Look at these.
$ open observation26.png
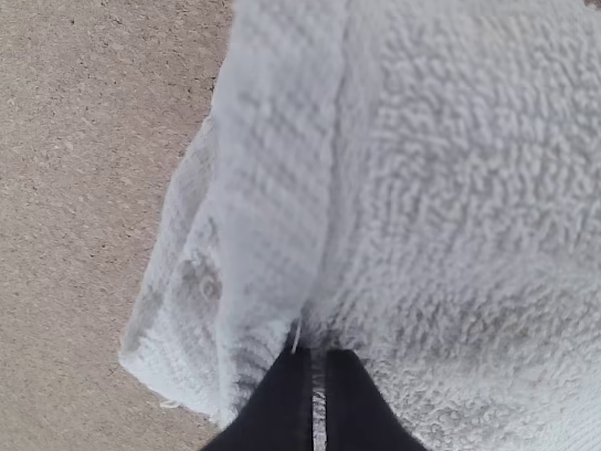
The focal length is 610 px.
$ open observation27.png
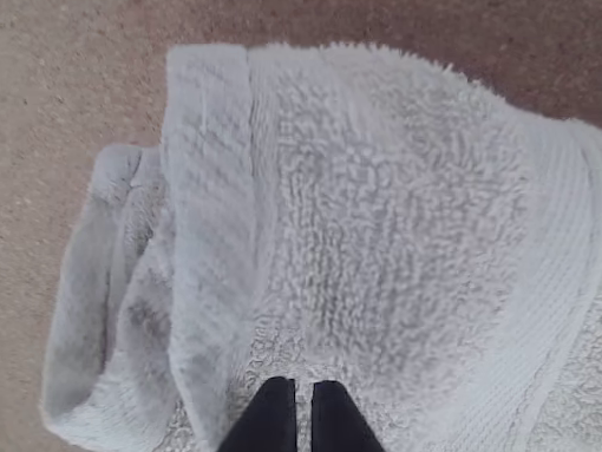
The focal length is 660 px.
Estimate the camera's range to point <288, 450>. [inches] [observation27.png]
I'd say 2.9 inches.
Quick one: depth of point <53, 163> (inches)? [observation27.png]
The depth is 7.1 inches.
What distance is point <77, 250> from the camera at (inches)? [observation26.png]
About 5.8 inches from the camera.
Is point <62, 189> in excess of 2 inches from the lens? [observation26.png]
yes
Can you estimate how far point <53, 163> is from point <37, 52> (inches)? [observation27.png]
approx 1.4 inches
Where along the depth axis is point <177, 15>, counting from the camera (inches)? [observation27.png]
About 6.5 inches from the camera.
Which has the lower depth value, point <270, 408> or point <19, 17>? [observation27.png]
Point <270, 408>, it seems.
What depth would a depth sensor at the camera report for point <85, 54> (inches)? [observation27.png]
6.7 inches or so.
